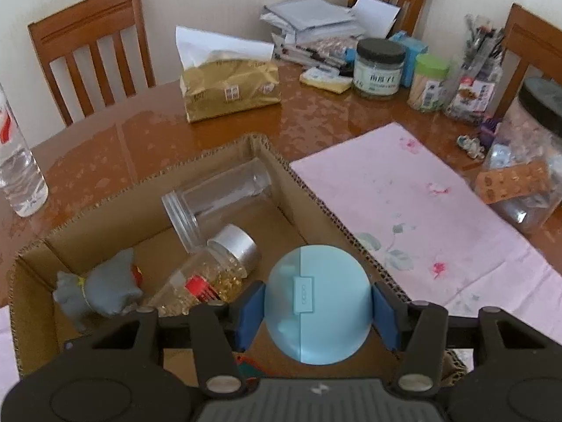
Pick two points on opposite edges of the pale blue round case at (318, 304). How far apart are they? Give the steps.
True size ≈ 5.5 cm
Edge pixels: (318, 244), (318, 365)
Apparent size = 365 − 244 = 121 px
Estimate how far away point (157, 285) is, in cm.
24.2
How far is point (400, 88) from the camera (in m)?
0.486
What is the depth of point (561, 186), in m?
0.260
